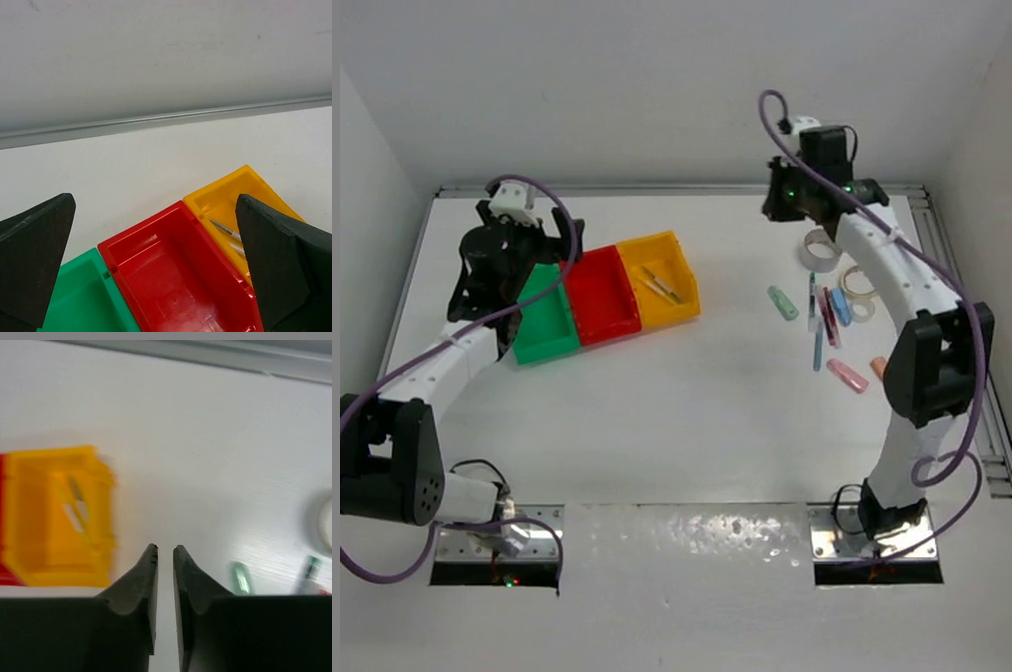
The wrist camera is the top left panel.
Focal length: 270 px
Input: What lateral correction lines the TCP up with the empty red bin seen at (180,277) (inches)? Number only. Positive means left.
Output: -1
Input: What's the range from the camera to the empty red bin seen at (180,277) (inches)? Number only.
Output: 14
